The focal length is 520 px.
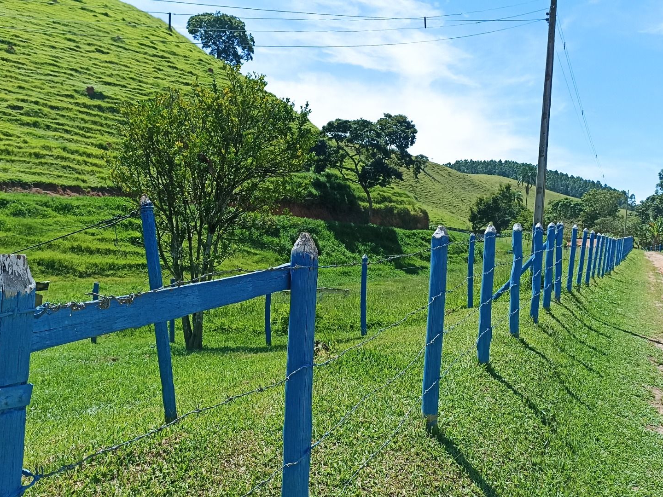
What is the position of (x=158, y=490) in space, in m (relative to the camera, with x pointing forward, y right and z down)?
(3.55, -1.18, 1.65)

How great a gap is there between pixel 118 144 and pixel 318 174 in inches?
1255

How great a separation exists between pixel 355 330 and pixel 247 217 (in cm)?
420

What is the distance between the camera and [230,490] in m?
3.56

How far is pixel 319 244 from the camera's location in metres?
32.5

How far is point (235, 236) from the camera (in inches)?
562

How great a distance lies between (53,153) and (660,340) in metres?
35.7

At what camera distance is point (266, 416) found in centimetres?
465

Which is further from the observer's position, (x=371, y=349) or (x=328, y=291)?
(x=328, y=291)

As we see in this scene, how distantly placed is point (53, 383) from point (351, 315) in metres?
8.43

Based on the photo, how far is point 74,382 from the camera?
8375 mm

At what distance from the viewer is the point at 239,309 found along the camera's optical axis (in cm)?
1648

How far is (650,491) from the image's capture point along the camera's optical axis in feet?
14.4

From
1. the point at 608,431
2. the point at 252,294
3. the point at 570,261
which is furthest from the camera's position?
the point at 570,261

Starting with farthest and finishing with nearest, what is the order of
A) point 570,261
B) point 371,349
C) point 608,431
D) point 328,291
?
point 328,291, point 570,261, point 371,349, point 608,431

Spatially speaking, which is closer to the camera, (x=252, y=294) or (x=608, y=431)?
(x=252, y=294)

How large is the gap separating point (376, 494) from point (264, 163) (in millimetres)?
10201

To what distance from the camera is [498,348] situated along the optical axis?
671 cm

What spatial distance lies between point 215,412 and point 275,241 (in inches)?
1032

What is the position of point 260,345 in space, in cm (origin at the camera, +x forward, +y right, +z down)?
(1243, -170, 233)

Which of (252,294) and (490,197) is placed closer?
(252,294)

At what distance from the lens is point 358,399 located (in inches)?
201

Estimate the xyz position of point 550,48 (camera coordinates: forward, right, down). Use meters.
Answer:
(14.16, 6.12, -5.59)
